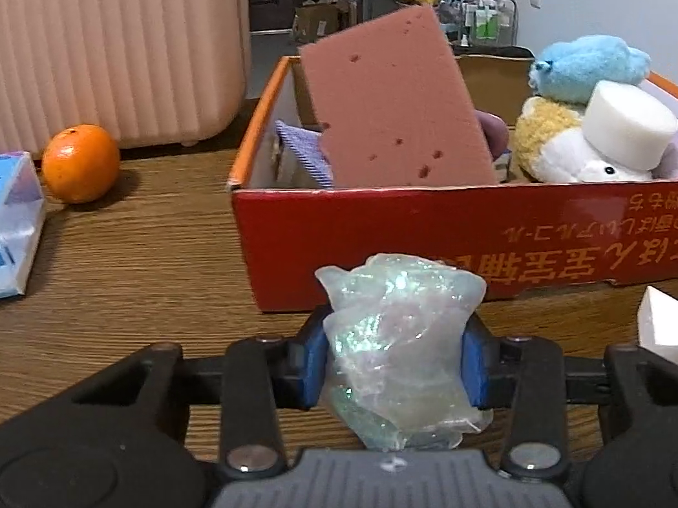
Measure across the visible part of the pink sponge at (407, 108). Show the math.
True span ≈ 6.9 cm
Edges: (322, 135), (467, 90)
Apparent span = √((467 − 322)² + (135 − 90)²) = 152 px
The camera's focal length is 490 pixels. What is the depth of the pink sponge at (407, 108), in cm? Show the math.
Distance from the camera = focal length × true span / apparent span = 490 × 6.9 / 152 = 22.2 cm
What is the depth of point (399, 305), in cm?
12.1
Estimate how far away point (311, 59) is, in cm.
22.7
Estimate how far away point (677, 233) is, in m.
0.230
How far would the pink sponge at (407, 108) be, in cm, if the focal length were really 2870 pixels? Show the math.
Distance from the camera = focal length × true span / apparent span = 2870 × 6.9 / 152 = 130.3 cm
